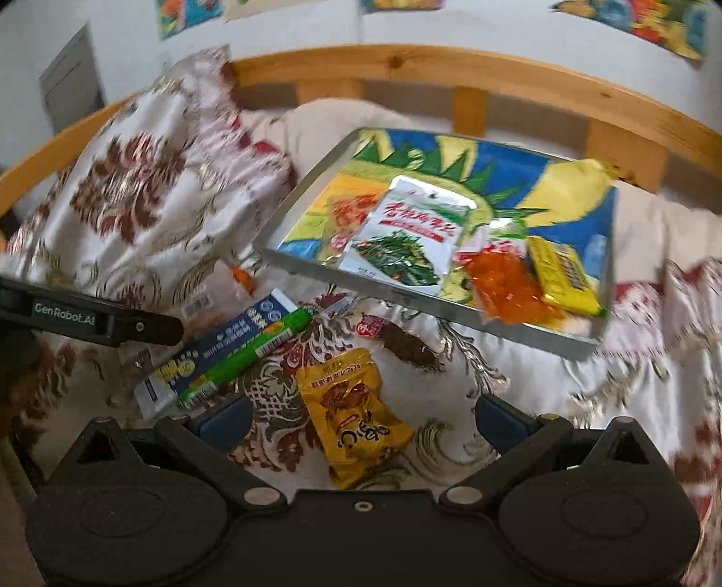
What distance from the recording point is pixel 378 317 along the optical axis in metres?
0.299

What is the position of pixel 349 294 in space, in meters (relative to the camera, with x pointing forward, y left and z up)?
(0.331, 0.011, -0.001)

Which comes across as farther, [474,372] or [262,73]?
[262,73]

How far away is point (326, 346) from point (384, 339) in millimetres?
48

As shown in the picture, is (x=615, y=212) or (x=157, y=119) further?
(x=157, y=119)

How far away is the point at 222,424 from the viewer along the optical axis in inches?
4.03

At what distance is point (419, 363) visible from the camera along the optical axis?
263 mm

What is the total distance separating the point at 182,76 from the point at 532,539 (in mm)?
618

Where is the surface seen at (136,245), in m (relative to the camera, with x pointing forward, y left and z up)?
(0.366, 0.282, 0.064)

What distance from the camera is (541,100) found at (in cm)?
34.2

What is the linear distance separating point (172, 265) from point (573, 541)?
14.97 inches

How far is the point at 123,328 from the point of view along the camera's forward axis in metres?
0.136

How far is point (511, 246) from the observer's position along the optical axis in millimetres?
299

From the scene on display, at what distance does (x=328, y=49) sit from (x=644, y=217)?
480mm

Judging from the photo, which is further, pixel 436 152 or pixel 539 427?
pixel 436 152

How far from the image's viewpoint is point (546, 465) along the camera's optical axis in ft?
0.214

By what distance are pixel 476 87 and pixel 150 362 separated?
48.5 cm

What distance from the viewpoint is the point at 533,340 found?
24.6 cm

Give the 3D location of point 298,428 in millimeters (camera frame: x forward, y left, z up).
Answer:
(244, 47, -101)

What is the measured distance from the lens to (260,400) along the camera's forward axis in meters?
0.256

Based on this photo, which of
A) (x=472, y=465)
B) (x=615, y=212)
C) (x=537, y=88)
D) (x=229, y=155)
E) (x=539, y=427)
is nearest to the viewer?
(x=539, y=427)

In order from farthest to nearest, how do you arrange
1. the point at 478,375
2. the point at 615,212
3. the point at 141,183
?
the point at 141,183 > the point at 615,212 > the point at 478,375

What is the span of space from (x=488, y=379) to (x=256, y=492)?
0.741 feet
